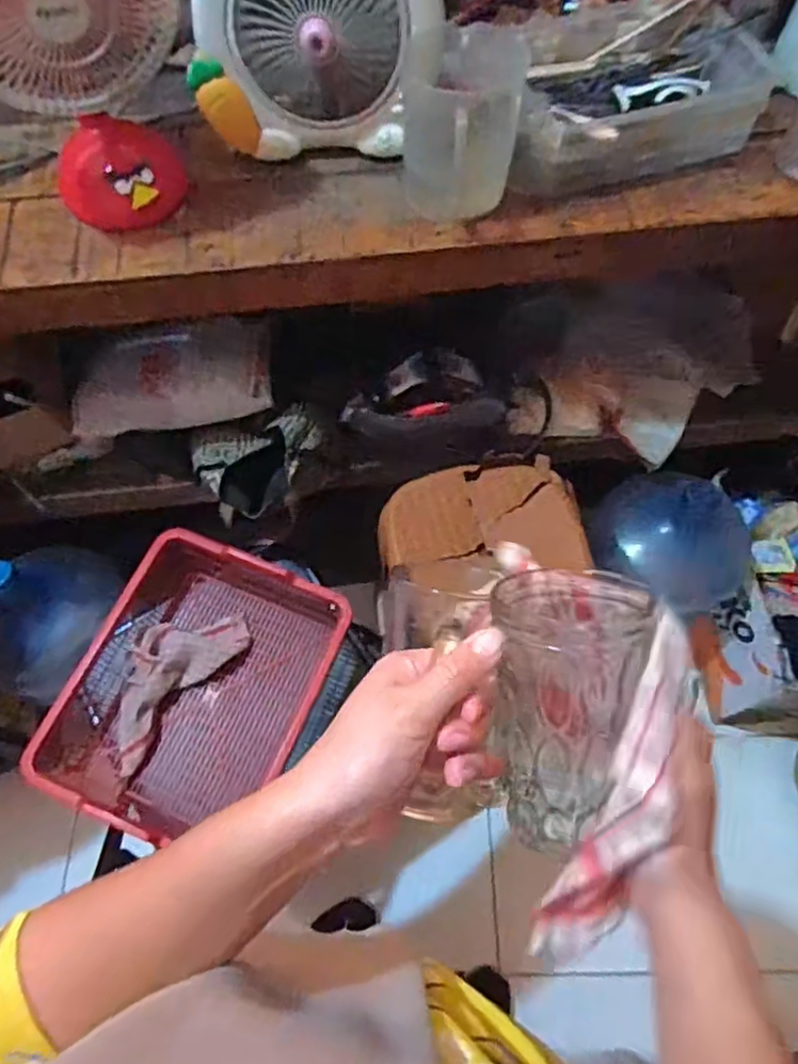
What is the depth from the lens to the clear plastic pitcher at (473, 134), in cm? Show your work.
Edges: (475, 25), (446, 222)
Actual size across the line of sight: about 21.6 cm
Apparent size = sqrt((475 - 446)^2 + (222 - 25)^2) = 199 px
Focal length: about 690 px
Depth = focal length * actual size / apparent size = 690 * 21.6 / 199 = 74.9 cm
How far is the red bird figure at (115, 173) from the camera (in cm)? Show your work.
Edges: (57, 173), (187, 173)
Actual size across the line of sight: about 14.7 cm
Apparent size = 187 - 57 = 130 px
Depth = focal length * actual size / apparent size = 690 * 14.7 / 130 = 78.0 cm
